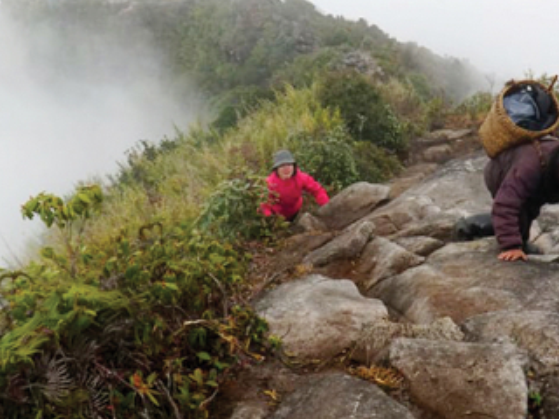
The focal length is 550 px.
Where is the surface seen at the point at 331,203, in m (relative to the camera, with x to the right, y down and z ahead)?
(0.72, -0.09, 7.41)

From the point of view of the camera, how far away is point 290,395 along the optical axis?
10.0 ft

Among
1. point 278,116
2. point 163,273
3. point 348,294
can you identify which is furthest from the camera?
point 278,116

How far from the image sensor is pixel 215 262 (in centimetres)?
352

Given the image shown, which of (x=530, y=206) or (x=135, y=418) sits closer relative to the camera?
(x=135, y=418)

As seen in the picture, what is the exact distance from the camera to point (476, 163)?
8.15 metres

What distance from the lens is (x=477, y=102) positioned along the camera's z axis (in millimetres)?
12011

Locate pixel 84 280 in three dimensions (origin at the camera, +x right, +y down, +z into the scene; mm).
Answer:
(-1042, 372, 3208)

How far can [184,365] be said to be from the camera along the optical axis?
309 cm

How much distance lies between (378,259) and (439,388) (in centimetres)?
217

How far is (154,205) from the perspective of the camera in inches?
345

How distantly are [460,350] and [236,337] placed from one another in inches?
50.8

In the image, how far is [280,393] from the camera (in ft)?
10.2

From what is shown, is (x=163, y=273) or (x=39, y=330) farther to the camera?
(x=163, y=273)

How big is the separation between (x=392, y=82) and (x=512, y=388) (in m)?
11.9

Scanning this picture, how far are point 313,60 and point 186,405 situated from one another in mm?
19904

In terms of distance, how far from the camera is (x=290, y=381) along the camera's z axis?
3.21 meters

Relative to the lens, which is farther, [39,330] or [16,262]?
[16,262]

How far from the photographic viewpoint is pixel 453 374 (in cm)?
295

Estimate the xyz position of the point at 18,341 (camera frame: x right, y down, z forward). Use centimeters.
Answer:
(-111, 56, 260)

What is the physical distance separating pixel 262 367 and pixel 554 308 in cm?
200

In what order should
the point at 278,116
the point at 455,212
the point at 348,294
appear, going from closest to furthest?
the point at 348,294 → the point at 455,212 → the point at 278,116

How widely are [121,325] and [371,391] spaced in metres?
1.32
